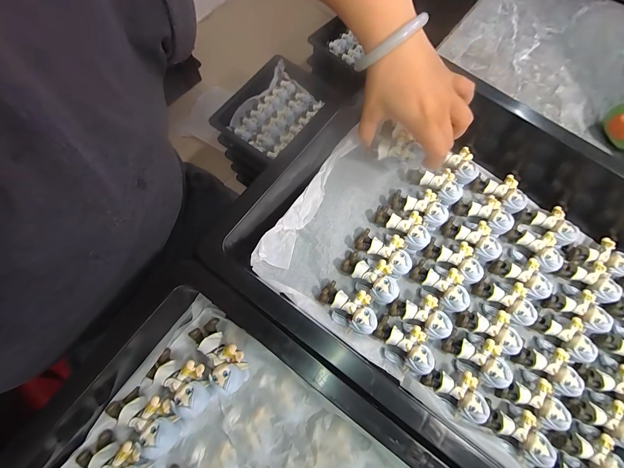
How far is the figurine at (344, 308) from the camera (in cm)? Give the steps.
Opposite edges: (320, 291), (377, 321)
True span: about 6.8 cm
Apparent span = sqrt((377 - 320)^2 + (321 - 291)^2) = 64 px
Focal length: about 270 px
Depth = focal length * true span / apparent span = 270 * 6.8 / 64 = 28.7 cm
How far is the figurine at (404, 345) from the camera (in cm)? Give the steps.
Opposite edges: (376, 329), (435, 363)
True span: about 6.9 cm
Apparent span = sqrt((435 - 376)^2 + (363 - 329)^2) = 68 px
Depth = focal length * true span / apparent span = 270 * 6.9 / 68 = 27.4 cm
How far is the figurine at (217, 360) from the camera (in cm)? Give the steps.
Opposite edges: (207, 322), (237, 390)
True span: about 6.5 cm
Apparent span = sqrt((237 - 207)^2 + (390 - 322)^2) = 74 px
Depth = focal length * true span / apparent span = 270 * 6.5 / 74 = 23.7 cm
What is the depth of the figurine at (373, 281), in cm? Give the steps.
Opposite edges: (344, 258), (398, 296)
True span: about 7.0 cm
Apparent span = sqrt((398 - 344)^2 + (296 - 258)^2) = 66 px
Depth = focal length * true span / apparent span = 270 * 7.0 / 66 = 28.6 cm
